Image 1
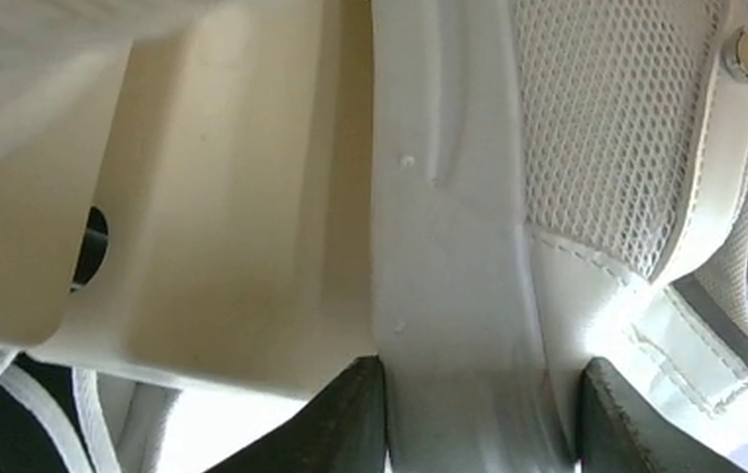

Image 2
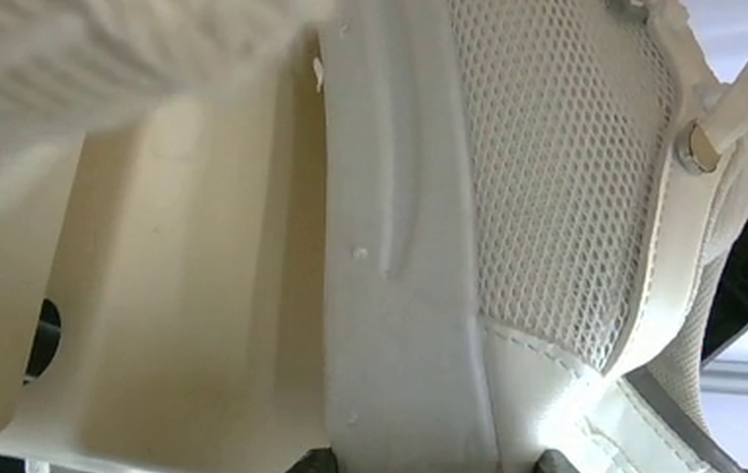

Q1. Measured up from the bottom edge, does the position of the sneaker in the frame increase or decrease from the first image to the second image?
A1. decrease

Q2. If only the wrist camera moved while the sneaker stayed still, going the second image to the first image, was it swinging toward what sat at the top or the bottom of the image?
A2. the bottom

